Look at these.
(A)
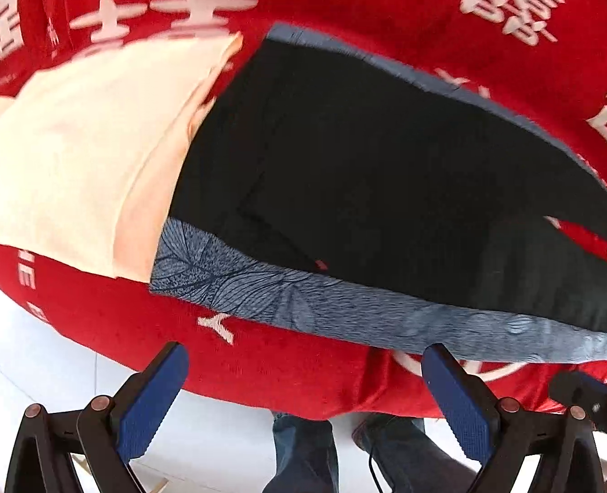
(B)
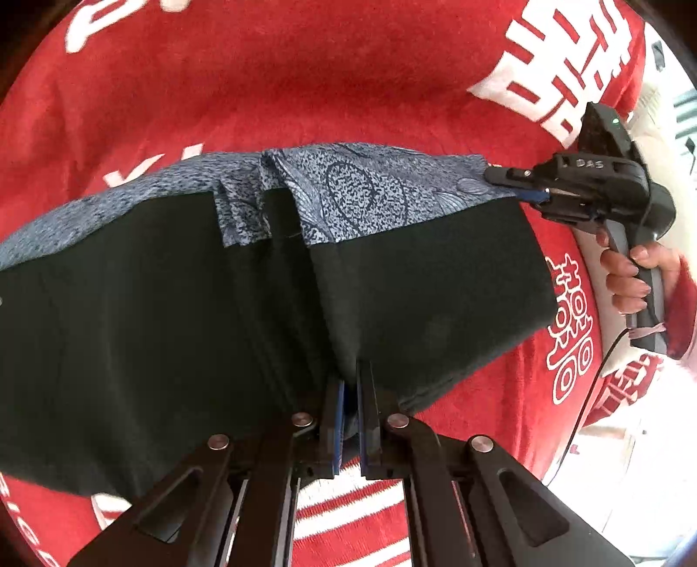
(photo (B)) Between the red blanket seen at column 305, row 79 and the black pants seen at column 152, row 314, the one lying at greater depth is the red blanket.
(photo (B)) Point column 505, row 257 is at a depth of 16.0 cm.
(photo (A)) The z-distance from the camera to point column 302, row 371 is 28.2 cm.
